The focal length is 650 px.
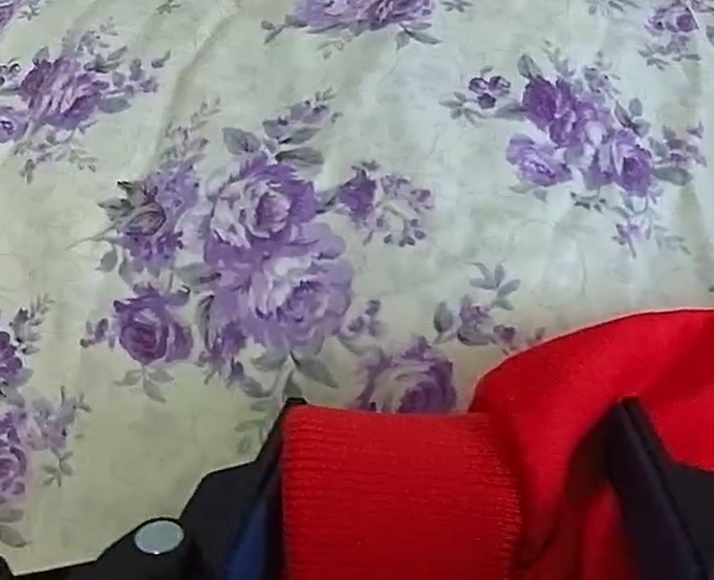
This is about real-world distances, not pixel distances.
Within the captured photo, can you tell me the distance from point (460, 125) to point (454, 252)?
36 millimetres

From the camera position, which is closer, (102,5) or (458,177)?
(458,177)

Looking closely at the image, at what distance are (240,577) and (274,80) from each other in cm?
12.6

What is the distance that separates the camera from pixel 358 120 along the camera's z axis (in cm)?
15.3

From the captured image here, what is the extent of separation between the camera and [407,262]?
13.3 centimetres

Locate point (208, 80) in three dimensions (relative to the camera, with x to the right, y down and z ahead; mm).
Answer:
(-43, -57, 169)

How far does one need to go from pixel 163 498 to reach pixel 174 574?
47mm

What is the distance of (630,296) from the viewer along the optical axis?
0.133m

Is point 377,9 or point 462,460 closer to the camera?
point 462,460

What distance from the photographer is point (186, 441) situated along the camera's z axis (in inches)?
4.88

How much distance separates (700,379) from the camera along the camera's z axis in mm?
109

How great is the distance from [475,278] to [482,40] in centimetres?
7.5

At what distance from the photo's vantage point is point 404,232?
0.448 feet

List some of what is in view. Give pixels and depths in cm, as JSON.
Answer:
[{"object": "bed", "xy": [261, 194], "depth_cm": 14.7}]

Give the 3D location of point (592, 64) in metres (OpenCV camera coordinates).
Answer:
(0.066, -0.064, 0.166)

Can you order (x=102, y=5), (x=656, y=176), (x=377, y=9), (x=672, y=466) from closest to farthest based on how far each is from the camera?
(x=672, y=466), (x=656, y=176), (x=377, y=9), (x=102, y=5)

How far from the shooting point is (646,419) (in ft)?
0.322

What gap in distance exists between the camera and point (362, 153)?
0.484 ft
